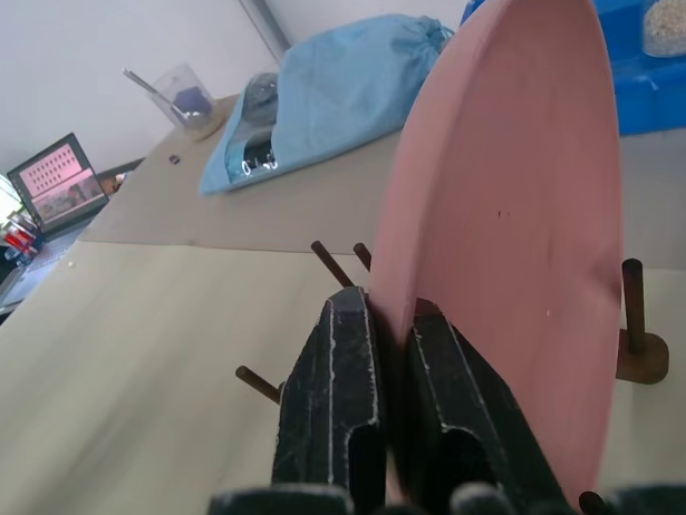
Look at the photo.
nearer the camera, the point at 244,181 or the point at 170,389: the point at 170,389
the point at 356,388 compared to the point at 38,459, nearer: the point at 356,388
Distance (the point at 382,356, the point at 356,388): 0.015 m
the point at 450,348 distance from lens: 0.071 m
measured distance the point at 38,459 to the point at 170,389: 0.166 m
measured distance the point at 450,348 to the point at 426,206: 0.024 m
